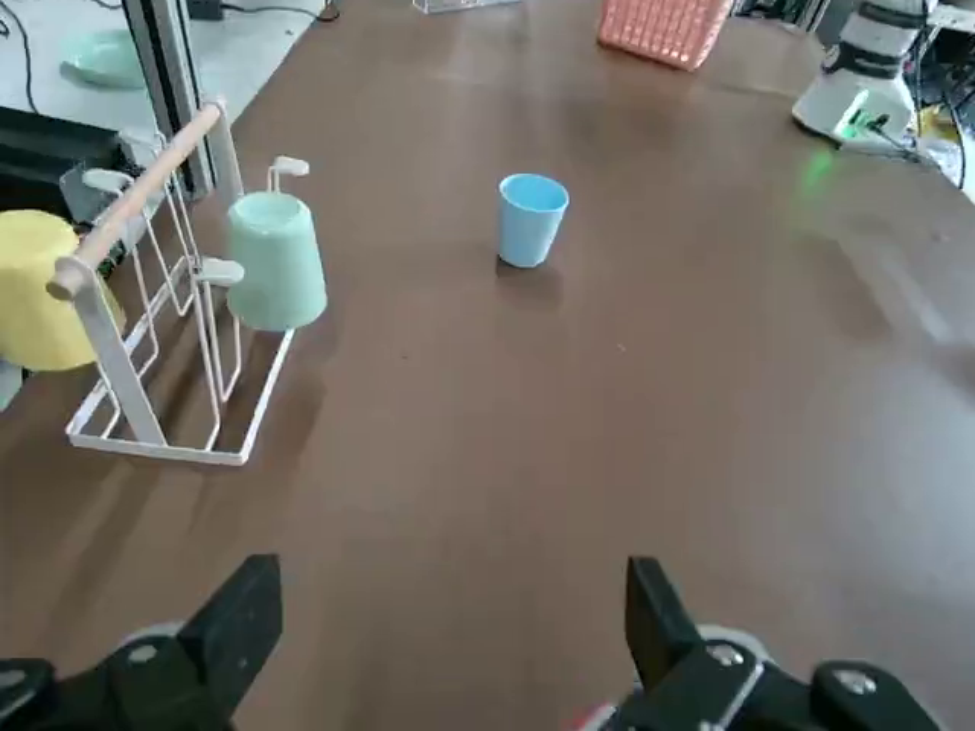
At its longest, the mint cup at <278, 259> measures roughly 102 millimeters.
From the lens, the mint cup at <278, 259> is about 413 millimeters away.
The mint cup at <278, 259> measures 58 millimeters across.
